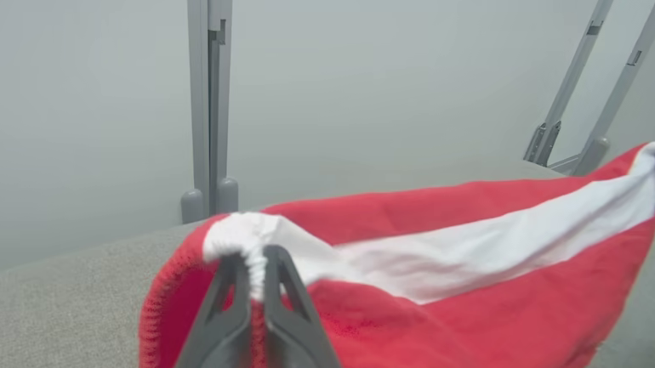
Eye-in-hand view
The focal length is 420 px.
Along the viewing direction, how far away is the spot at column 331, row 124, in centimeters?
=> 83
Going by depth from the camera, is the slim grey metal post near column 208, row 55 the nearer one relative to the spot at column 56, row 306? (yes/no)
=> No.
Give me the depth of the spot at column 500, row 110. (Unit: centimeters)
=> 113
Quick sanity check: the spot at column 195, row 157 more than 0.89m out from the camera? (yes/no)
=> No.
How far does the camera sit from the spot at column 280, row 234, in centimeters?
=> 11
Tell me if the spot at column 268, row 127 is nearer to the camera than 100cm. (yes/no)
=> Yes.
